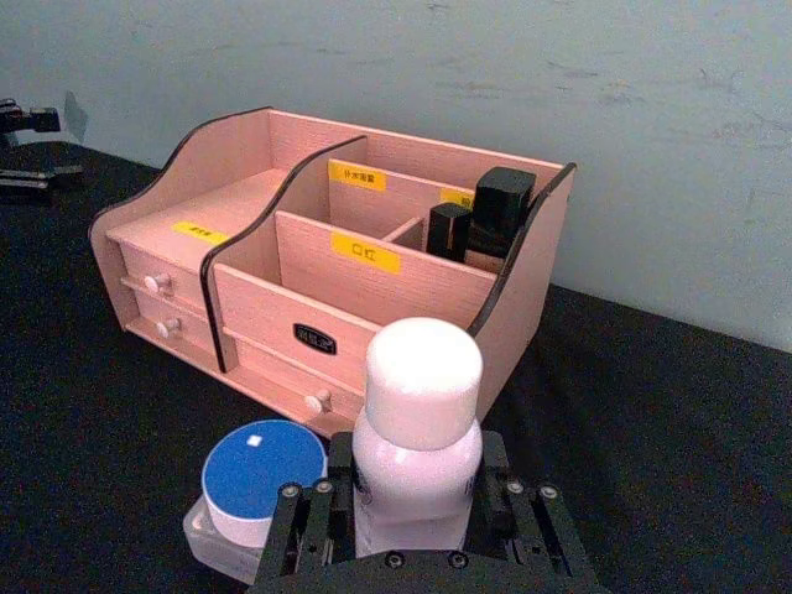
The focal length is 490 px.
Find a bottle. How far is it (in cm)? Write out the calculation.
Position in the image: (416, 438)
Endpoints: (353, 436), (480, 438)
Size in the image = sqrt((480 - 353)^2 + (438 - 436)^2) = 127 px
True size: about 3.8 cm
Distance = focal length * true size / size in the image = 490 * 3.8 / 127 = 14.7 cm
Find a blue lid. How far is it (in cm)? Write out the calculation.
Position in the image: (265, 454)
Endpoints: (213, 503), (307, 430)
Size in the image = sqrt((307 - 213)^2 + (503 - 430)^2) = 119 px
True size: about 5.1 cm
Distance = focal length * true size / size in the image = 490 * 5.1 / 119 = 21.0 cm
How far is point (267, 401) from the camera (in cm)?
31.8
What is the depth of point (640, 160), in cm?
38.8
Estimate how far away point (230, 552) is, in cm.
20.8
